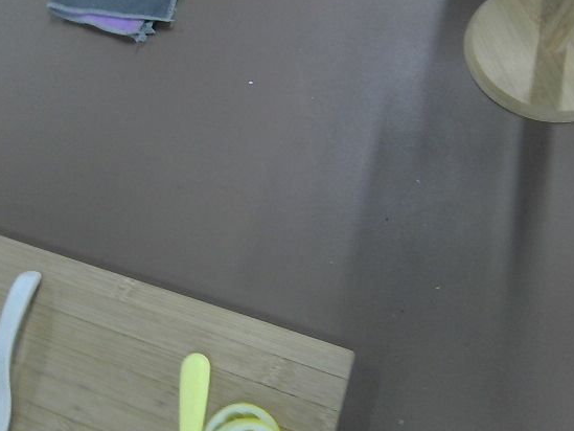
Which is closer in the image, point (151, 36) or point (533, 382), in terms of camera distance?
point (533, 382)

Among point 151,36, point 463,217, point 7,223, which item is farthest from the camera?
point 151,36

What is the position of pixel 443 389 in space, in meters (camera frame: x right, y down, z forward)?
(0.116, 0.128, 0.357)

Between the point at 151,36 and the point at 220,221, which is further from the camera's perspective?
the point at 151,36

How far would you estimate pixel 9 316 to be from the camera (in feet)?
1.220

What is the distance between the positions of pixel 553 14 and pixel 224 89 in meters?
0.314

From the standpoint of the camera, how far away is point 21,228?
433mm

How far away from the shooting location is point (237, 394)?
353 mm

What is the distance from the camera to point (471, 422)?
13.71 inches

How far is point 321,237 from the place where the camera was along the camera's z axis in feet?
1.325

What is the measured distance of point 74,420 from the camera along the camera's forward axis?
14.13 inches

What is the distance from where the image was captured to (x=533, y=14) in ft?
1.439

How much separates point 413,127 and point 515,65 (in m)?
0.107

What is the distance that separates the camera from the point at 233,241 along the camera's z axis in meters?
0.410

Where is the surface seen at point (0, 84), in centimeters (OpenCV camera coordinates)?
(-28.8, -13.2, 48.7)

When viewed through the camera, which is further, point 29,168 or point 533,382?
point 29,168

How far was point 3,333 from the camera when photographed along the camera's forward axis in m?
0.367

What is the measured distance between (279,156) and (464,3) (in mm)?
240

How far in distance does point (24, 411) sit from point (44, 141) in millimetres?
238

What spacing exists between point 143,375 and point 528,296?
298mm

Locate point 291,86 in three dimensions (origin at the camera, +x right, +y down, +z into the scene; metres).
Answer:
(0.004, -0.122, 0.454)

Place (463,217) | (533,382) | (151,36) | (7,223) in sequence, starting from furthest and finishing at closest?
(151,36), (7,223), (463,217), (533,382)

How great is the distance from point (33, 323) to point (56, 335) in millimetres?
22
